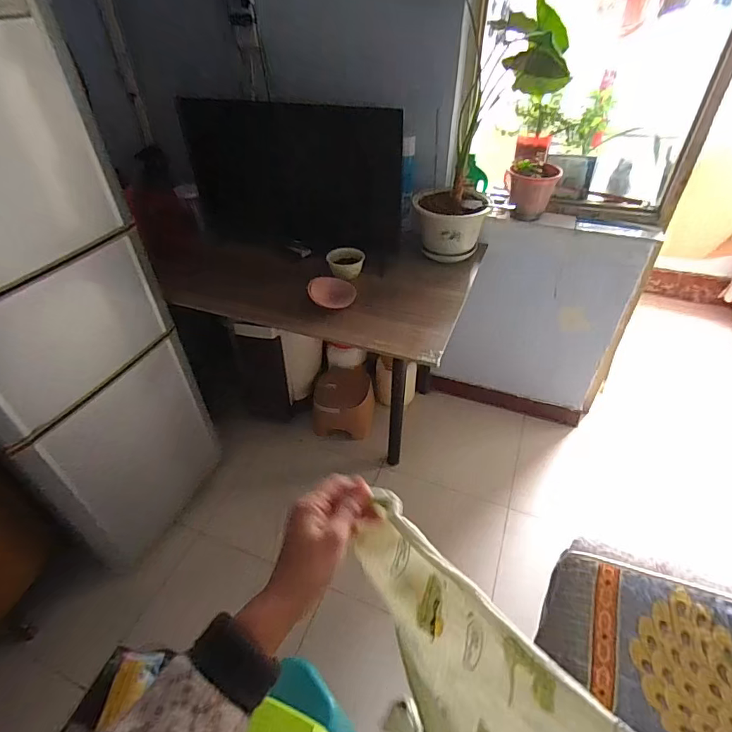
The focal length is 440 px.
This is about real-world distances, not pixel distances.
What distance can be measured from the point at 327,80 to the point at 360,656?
202.6 cm

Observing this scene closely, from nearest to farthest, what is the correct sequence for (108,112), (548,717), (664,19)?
(548,717) → (664,19) → (108,112)

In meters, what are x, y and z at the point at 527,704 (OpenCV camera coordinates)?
(0.119, 0.249, 0.322)

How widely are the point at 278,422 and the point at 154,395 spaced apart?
2.080ft

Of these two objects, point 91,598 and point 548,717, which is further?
point 91,598

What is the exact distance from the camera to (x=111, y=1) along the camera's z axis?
170.9 centimetres

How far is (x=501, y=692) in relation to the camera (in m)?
0.33

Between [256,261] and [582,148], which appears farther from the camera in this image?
[256,261]

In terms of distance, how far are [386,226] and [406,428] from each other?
955 millimetres

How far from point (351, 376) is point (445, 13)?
129.5cm

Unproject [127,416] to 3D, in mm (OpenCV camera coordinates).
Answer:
(-718, 152, 1318)

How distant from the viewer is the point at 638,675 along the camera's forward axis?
0.88m

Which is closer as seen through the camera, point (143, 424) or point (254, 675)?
point (254, 675)

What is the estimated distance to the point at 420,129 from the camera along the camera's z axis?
1.44 m

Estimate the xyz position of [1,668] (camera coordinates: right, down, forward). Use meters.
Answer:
(-1.063, 0.880, 1.276)

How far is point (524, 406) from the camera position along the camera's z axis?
79.78 inches

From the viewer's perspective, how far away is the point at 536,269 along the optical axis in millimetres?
1639

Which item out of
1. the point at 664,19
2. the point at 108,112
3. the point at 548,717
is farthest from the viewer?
the point at 108,112

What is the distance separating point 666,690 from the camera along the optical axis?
0.85 meters

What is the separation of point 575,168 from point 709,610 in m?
1.35

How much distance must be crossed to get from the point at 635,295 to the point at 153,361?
5.467ft

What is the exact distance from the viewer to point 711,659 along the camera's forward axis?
85.5 centimetres

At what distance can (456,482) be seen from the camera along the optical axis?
6.256 ft
